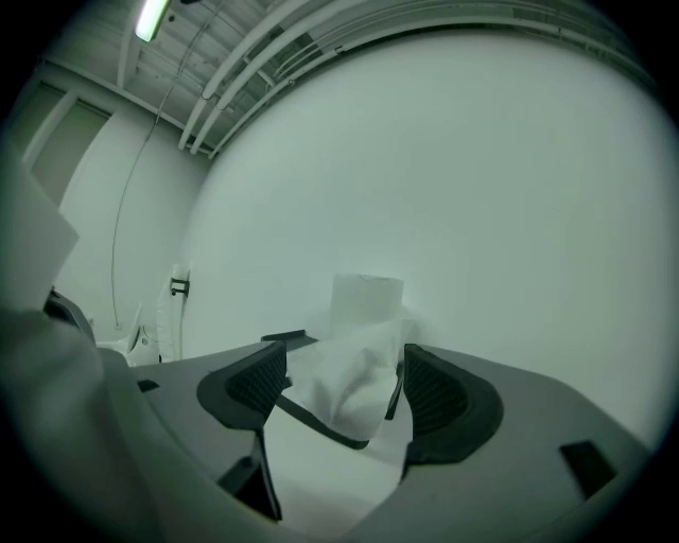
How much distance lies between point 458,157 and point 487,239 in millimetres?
144

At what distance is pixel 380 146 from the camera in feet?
0.878

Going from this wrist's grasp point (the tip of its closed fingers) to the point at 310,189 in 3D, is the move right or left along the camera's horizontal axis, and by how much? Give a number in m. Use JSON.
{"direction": "left", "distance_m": 0.059}

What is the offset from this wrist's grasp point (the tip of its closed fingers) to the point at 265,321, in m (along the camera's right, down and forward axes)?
(-0.155, 0.059, 0.219)

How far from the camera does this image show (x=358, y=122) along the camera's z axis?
12.51 inches

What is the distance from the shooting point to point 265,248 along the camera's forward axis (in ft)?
1.237

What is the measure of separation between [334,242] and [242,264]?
1.030ft

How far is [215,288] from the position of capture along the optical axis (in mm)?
504

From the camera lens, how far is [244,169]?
0.643 meters

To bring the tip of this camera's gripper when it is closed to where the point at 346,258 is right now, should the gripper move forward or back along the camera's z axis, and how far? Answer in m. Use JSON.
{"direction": "forward", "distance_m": 0.150}

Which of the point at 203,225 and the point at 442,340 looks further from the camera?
the point at 203,225

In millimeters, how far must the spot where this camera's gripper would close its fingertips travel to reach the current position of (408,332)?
129

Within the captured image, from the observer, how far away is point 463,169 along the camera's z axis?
183 mm

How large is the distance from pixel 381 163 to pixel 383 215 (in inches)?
4.48

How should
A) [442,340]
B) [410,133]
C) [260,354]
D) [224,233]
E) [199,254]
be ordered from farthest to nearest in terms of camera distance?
[199,254]
[224,233]
[410,133]
[442,340]
[260,354]

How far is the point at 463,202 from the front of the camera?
0.180 m

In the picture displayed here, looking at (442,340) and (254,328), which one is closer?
(442,340)

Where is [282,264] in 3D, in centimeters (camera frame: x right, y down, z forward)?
(-12.1, -1.3, 33.1)

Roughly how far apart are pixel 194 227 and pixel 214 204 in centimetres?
46.7

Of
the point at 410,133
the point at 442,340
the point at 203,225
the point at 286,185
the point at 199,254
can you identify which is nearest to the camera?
the point at 442,340

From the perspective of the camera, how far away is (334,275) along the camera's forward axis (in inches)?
10.24

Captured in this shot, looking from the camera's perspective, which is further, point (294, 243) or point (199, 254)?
point (199, 254)

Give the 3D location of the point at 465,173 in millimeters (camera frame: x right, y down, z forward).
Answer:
(188, -146, 181)

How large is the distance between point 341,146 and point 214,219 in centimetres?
75.9

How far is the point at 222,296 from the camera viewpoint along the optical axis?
18.30 inches

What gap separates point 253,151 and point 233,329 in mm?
851

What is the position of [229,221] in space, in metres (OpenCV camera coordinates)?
(-0.445, -0.202, 0.562)
